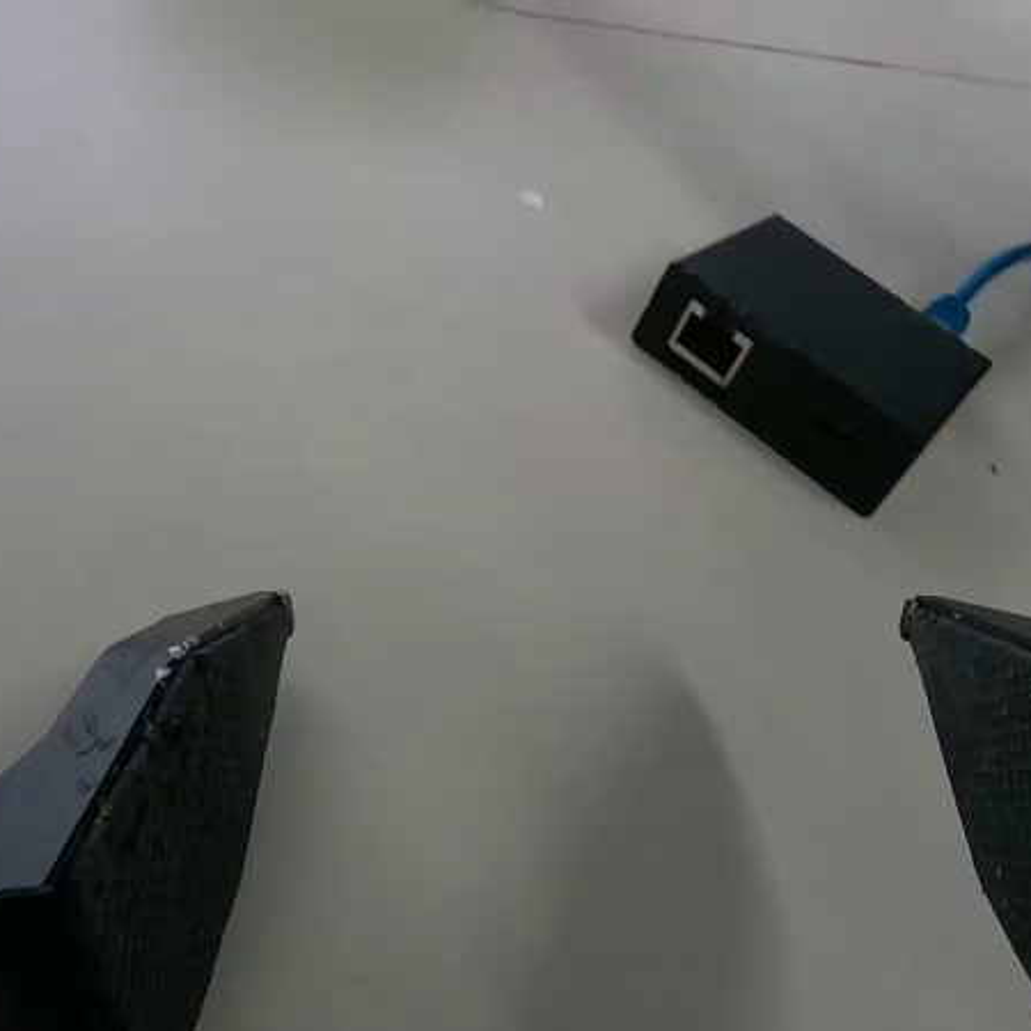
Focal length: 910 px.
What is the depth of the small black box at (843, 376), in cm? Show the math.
True size ≈ 5.3 cm
Endpoints: (688, 258), (927, 440)
Size in pixels = √((927 - 688)² + (440 - 258)²) = 300 px
Distance = focal length × true size / size in pixels = 910 × 5.3 / 300 = 16.1 cm
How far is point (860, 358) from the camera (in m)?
0.164
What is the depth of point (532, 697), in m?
0.117
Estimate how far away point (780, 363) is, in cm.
16.2
